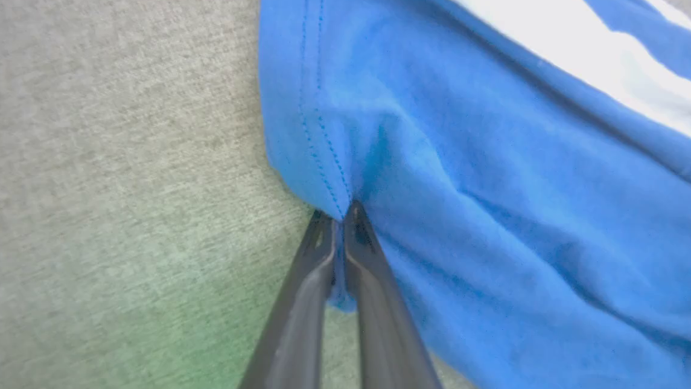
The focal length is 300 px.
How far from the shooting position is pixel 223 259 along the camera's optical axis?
9.8 centimetres

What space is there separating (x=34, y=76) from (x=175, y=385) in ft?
0.37

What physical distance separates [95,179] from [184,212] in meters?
0.03

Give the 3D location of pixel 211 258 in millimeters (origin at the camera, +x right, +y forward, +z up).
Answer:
(-45, 97, -21)

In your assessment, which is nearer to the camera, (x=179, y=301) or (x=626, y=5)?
(x=179, y=301)

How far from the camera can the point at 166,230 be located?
0.09m

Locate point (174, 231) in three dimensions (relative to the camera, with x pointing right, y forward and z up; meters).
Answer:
(-0.056, 0.095, -0.012)

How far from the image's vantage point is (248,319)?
10.1cm

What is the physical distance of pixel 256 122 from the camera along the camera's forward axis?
0.10 metres

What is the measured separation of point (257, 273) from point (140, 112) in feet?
0.21

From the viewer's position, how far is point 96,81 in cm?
8.9

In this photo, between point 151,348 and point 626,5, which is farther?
point 626,5

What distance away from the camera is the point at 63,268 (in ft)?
0.29

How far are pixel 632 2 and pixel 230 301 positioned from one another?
0.23 metres

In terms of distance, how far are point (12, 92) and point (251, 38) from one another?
0.08m

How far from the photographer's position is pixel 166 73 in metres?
0.09

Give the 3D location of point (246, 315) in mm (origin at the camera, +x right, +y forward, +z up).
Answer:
(-34, 100, -41)

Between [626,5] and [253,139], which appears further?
[626,5]

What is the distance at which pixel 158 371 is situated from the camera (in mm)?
95

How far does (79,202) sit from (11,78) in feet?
0.15

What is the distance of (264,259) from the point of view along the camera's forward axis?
3.95 inches
